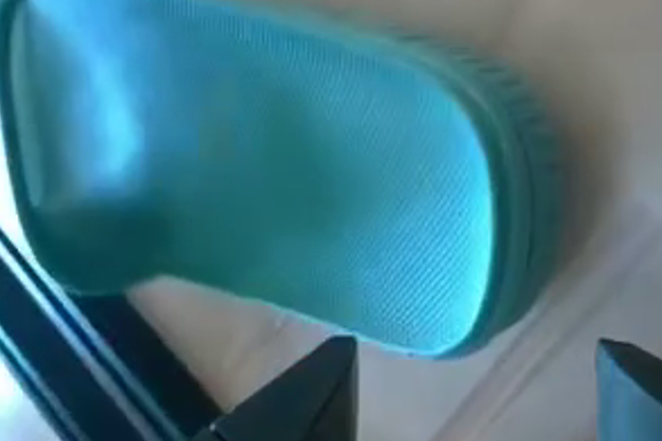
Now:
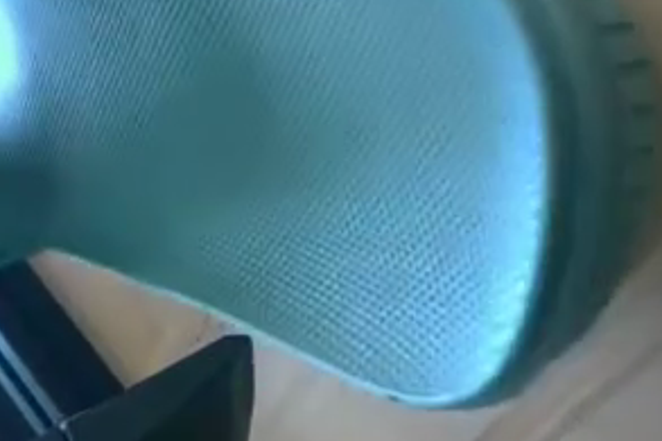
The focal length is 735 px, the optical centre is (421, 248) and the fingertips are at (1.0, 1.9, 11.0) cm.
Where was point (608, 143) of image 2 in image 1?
[531, 186]
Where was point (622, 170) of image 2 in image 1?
[542, 203]
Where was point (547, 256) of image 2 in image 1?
[497, 265]
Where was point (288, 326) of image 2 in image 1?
[333, 313]
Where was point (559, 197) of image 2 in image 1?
[501, 220]
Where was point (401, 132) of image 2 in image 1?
[404, 185]
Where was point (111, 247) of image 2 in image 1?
[211, 270]
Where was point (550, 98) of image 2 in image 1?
[495, 168]
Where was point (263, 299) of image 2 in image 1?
[316, 297]
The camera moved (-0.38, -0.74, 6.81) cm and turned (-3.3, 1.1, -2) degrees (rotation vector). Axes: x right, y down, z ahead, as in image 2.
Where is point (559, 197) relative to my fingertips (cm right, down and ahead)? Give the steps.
In image 1: (501, 220)
Lens distortion: small
Without the rotation = (501, 220) rotated by (3.3, -1.1, 2) degrees = (489, 180)
Parallax in x = 489 - 559 = -70 px
Pixels from centre = 489 - 421 = 68 px
Depth = (focal length * move right - pixels from centre * move ahead) / parallax = (735 * (-0.38) - 68 * 6.81) / (-70) = (-279.3 - 463.08) / (-70) = -742.38 / (-70) = 10.6 cm
Right of the camera = (x - centre x) * depth / focal length = (559 - 421) * 10.6 / 735 = 2.0 cm
Down from the camera = (y - centre y) * depth / focal length = (197 - 248) * 10.6 / 735 = -0.7 cm
From the fingertips = (right, down, depth) - fingertips = (2.0, -0.7, 10.6) - (1.0, 1.9, 11.0) = (1.0, -2.6, -0.4) cm
Between the fingers? no
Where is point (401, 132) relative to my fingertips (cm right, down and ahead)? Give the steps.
In image 1: (404, 185)
Lens distortion: small
Without the rotation = (404, 185) rotated by (3.3, -1.1, 2) degrees = (393, 141)
Parallax in y = 141 - 132 = 9 px, too small to triangulate
Depth: about 11.3 cm
Right of the camera = (x - centre x) * depth / focal length = (401 - 421) * 11.3 / 735 = -0.3 cm
Down from the camera = (y - centre y) * depth / focal length = (132 - 248) * 11.3 / 735 = -1.8 cm
From the fingertips = (right, down, depth) - fingertips = (-0.3, -1.8, 11.3) - (1.0, 1.9, 11.0) = (-1.3, -3.7, 0.3) cm
Between the fingers? no
